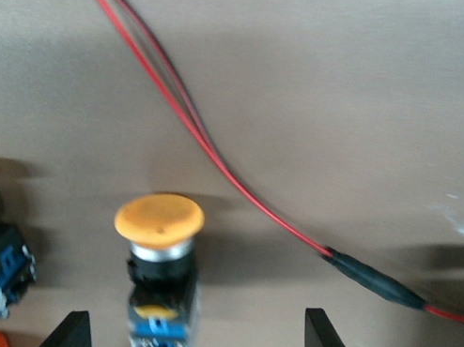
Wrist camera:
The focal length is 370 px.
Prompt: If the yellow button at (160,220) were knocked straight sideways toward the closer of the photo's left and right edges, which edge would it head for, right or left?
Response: left

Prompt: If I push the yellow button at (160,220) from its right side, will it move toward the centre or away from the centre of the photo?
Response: away from the centre

